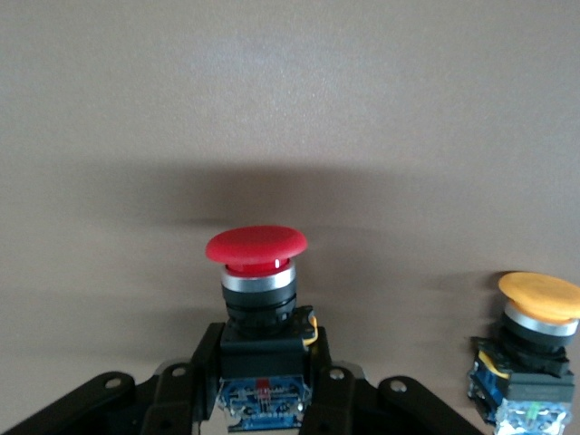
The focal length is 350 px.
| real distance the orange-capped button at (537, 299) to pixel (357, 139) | 111 millimeters |
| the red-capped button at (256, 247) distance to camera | 128 millimeters |
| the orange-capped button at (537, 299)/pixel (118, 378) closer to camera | pixel (118, 378) |
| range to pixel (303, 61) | 159 millimeters |
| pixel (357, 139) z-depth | 167 millimeters |
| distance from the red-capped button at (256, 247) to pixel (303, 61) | 90 millimeters |
